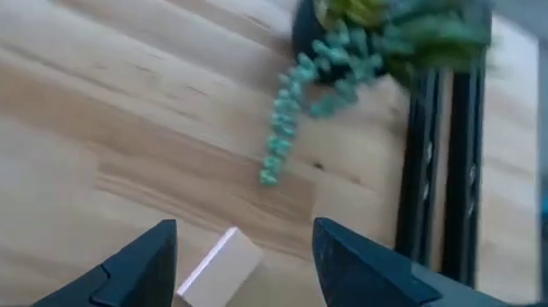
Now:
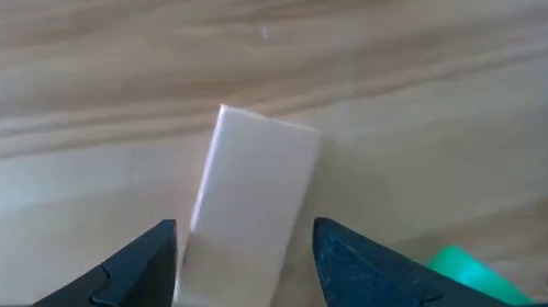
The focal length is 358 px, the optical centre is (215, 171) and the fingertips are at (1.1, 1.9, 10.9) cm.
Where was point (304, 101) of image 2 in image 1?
[261, 242]
